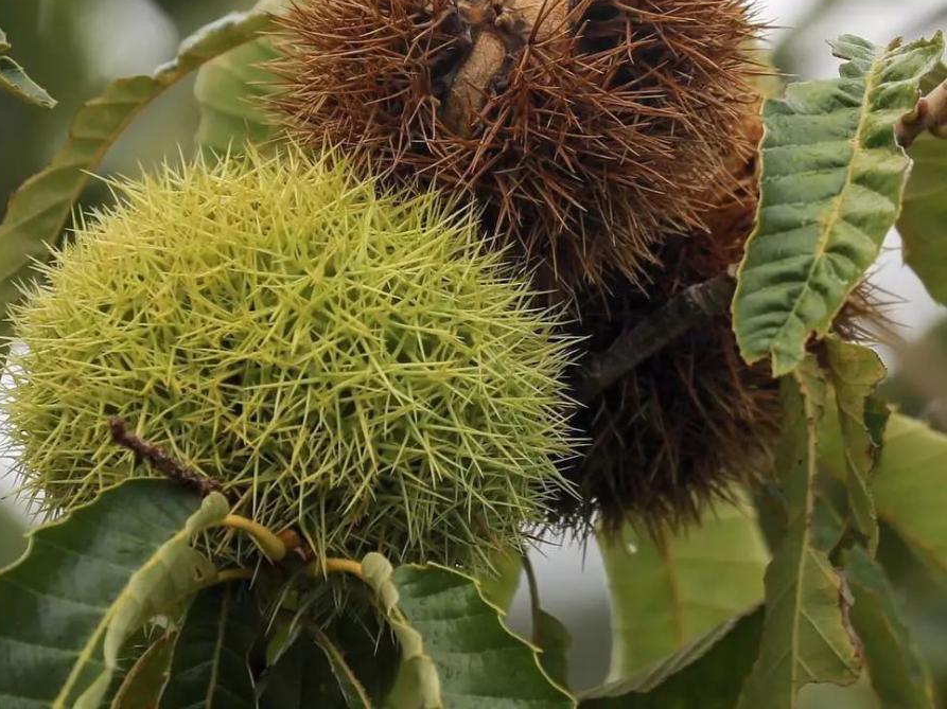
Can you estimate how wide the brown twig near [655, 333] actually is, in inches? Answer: Around 0.2 inches, I'd say.
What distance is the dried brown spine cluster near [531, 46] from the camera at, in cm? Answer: Roughly 27.7 centimeters from the viewpoint.
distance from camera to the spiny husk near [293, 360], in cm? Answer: Roughly 25.0 centimeters from the viewpoint.
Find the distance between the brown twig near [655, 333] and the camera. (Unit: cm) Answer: The brown twig near [655, 333] sits about 29.1 centimeters away.
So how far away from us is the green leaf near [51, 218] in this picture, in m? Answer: Approximately 0.315 meters.
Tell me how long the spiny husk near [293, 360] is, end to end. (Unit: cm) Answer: Around 7.1 centimeters long.
